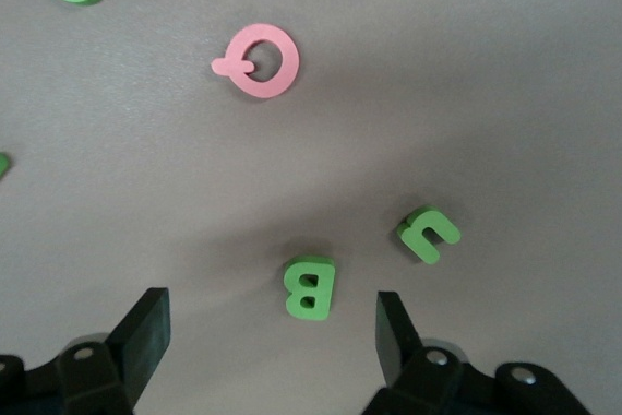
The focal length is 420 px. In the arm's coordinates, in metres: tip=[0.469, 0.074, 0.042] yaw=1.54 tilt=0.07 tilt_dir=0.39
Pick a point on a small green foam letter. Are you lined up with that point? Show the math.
Small green foam letter: at (309, 277)
Spot straight below the gripper: (275, 264)
Error right in the picture ~ 0.017 m
Error up in the picture ~ -0.008 m
Picture right, in the arm's axes = (cos(yaw), sin(yaw)) = (cos(1.54), sin(1.54)) = (0.031, 1.000)
Picture up, in the arm's axes = (-sin(yaw), cos(yaw)) = (-1.000, 0.031)
Move = error right * picture right + error up * picture up = 0.017 * (0.031, 1.000) + (-0.008) * (-1.000, 0.031) = (0.009, 0.017) m
Target = tip + move = (0.469, 0.074) + (0.009, 0.017) = (0.478, 0.091) m
Length of the move = sqrt(0.009**2 + 0.017**2) = 0.019 m
Lined up (within 0.02 m)? 0.019 < 0.02, so yes
